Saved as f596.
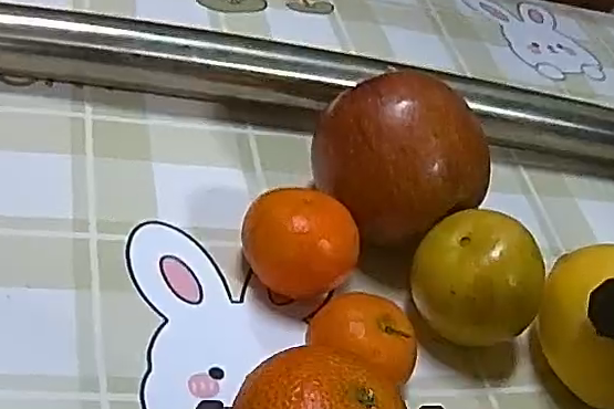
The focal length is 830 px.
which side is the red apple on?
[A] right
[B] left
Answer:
A
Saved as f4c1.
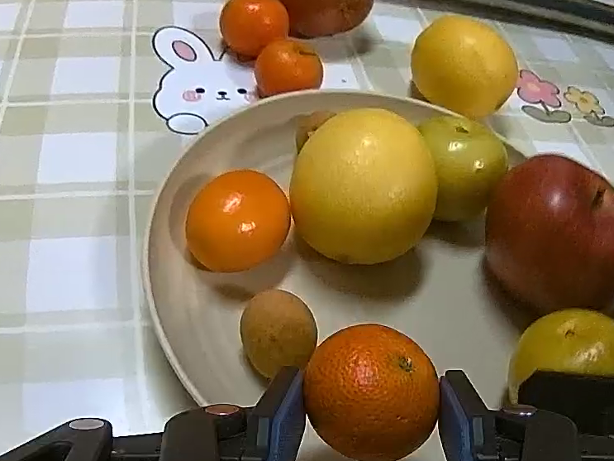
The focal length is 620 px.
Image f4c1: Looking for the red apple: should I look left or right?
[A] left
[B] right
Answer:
B
